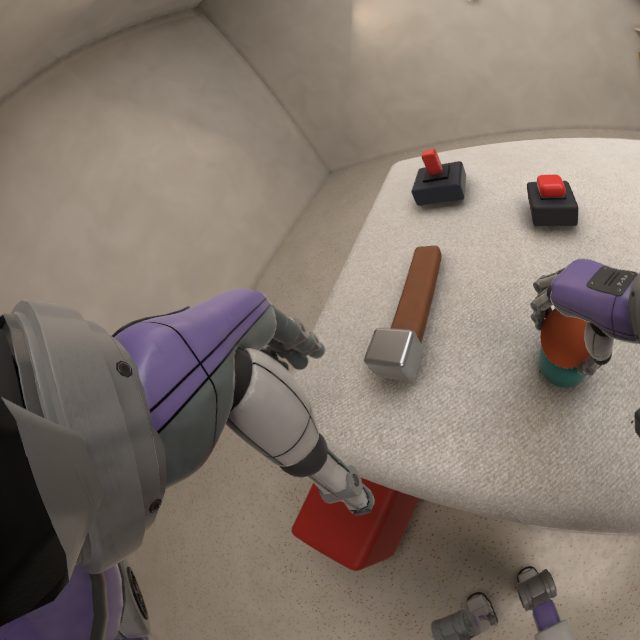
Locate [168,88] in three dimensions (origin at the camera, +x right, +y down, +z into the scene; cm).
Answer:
(-139.9, -213.8, 171.1)

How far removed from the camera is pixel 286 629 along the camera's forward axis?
736mm

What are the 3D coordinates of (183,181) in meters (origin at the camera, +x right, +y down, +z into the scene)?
(-1.175, -1.193, 2.031)

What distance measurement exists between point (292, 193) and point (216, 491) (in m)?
2.979

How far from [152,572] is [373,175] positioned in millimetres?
4228

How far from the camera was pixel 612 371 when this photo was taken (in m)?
0.232

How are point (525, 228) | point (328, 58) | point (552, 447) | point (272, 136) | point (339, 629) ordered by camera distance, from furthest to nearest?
point (272, 136), point (328, 58), point (339, 629), point (525, 228), point (552, 447)

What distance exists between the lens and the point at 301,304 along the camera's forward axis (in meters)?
2.079

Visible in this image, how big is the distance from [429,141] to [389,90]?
714 mm

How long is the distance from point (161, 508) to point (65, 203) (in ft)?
7.848

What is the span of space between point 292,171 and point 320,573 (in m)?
3.552

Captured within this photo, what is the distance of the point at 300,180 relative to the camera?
308.4 cm

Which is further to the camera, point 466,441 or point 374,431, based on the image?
point 374,431

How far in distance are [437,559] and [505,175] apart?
1.287 meters

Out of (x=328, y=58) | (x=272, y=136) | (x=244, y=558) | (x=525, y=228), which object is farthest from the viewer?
(x=272, y=136)

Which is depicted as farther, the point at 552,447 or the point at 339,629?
the point at 339,629

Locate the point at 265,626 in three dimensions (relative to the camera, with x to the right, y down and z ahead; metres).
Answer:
(-0.269, 1.511, 0.774)

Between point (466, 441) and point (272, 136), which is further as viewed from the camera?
point (272, 136)

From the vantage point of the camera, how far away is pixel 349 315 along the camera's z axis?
58.0cm

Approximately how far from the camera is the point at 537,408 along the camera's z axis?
0.929 feet

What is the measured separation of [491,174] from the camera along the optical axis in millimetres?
584

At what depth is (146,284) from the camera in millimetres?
1895

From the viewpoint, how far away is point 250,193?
2577 mm
